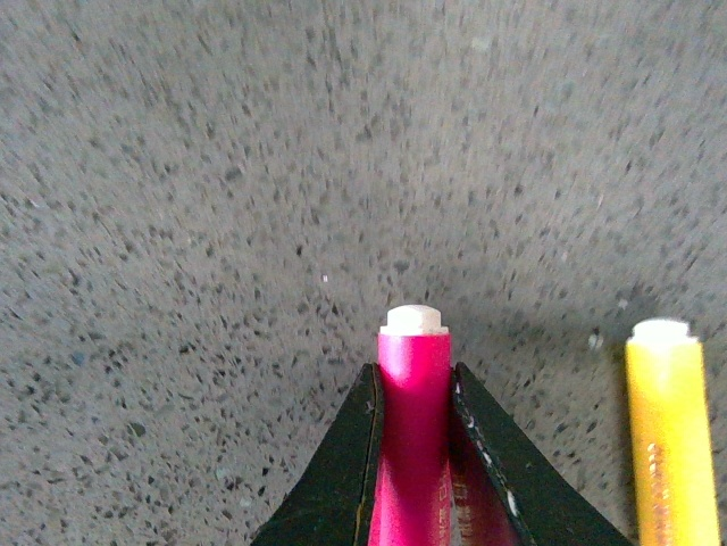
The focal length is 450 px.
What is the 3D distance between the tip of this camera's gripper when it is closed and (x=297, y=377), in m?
0.047

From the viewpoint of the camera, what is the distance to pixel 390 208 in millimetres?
151

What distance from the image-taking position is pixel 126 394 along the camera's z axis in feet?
0.441

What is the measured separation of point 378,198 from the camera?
0.497 feet

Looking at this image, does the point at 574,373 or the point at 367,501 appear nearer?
the point at 367,501

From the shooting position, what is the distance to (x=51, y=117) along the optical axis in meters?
0.156

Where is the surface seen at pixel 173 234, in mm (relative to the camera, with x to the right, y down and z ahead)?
(-62, -14, 146)

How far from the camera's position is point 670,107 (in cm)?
16.1

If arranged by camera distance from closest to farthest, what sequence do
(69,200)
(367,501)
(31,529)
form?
1. (367,501)
2. (31,529)
3. (69,200)

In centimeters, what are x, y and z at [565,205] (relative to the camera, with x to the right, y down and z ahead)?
(6.8, -2.5, 15.2)

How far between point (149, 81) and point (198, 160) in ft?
0.122

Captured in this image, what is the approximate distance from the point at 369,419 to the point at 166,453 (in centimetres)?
8.3

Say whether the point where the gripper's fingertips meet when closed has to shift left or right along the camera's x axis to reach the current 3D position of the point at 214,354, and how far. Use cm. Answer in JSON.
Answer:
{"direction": "left", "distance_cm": 5.4}

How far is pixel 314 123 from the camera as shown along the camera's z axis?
0.517 ft

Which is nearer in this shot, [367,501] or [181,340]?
[367,501]

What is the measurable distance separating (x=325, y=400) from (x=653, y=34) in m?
0.180

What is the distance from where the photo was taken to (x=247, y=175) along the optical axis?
0.500 ft

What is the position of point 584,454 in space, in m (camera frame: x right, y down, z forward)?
(0.065, 0.052, 0.132)

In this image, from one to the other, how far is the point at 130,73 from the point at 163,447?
0.423 ft

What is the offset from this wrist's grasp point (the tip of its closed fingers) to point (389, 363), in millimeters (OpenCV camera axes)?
(-3, -5, -9)

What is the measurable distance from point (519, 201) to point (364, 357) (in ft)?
0.242

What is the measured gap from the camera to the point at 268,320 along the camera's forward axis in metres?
0.141

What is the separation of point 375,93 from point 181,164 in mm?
72

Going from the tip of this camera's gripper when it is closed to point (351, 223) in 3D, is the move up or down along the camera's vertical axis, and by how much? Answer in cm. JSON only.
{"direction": "up", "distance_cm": 4.1}

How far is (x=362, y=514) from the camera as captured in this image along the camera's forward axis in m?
0.062

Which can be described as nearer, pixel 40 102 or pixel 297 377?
pixel 297 377

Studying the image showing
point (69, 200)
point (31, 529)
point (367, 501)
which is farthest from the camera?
point (69, 200)
